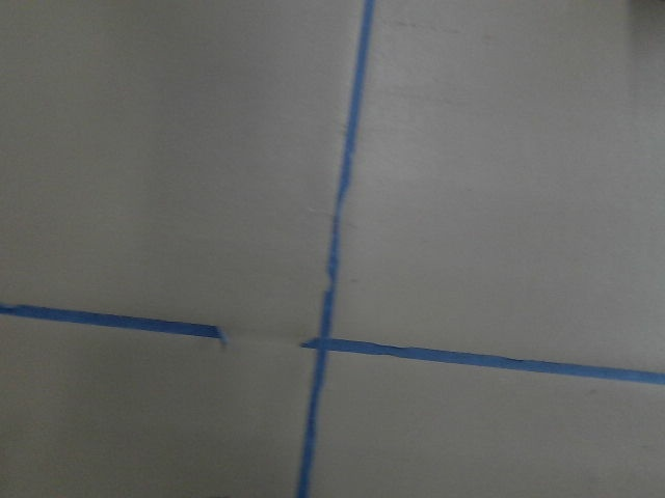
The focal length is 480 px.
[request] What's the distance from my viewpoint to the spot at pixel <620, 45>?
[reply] About 48.4 centimetres.
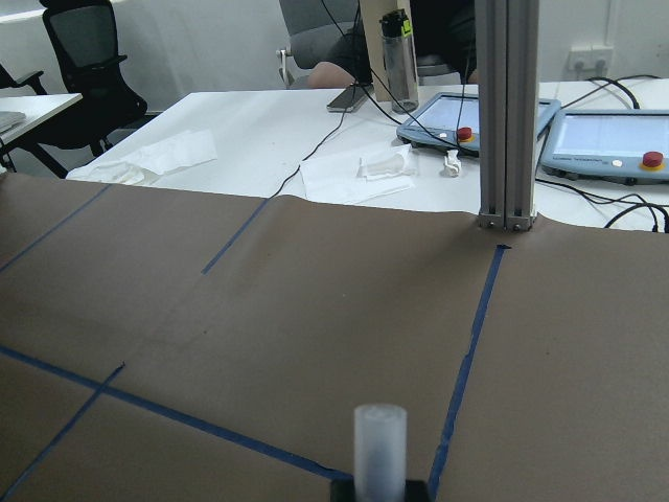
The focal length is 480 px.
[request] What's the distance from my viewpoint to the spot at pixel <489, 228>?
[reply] About 65.1 centimetres.
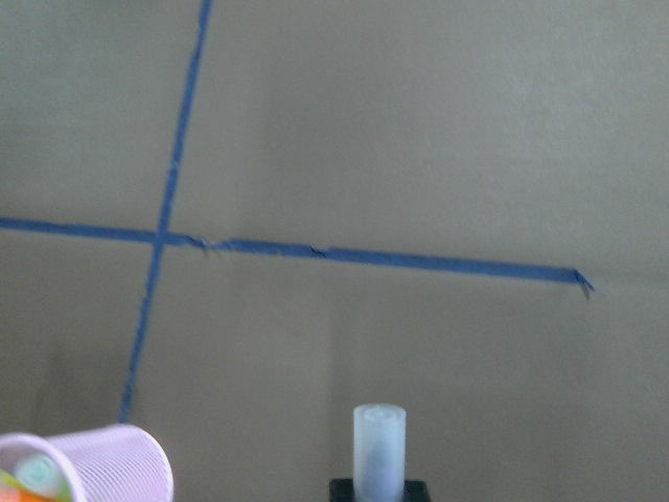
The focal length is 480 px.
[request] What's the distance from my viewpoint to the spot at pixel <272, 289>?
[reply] About 35.9 centimetres.
